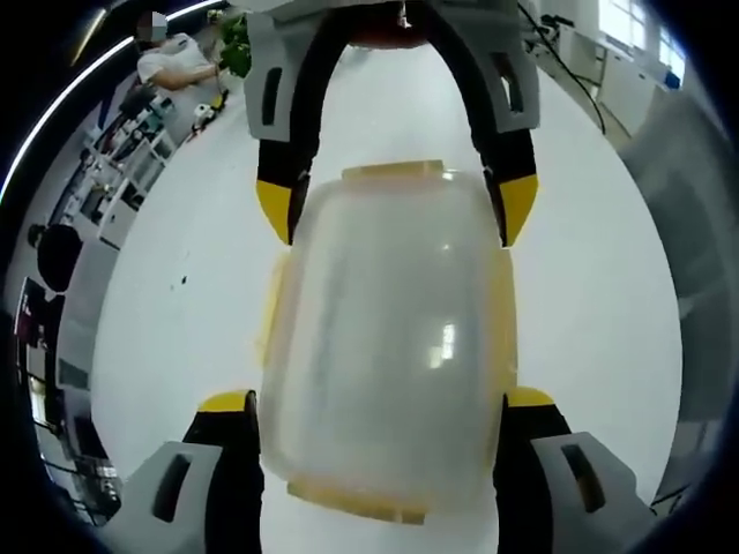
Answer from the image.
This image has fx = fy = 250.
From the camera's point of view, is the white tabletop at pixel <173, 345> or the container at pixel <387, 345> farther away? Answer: white tabletop
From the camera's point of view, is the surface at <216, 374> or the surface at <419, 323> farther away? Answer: surface at <216, 374>
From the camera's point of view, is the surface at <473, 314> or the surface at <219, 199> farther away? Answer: surface at <219, 199>
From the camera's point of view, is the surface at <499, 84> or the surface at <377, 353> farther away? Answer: surface at <377, 353>
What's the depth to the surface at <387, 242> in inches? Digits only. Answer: 6.7
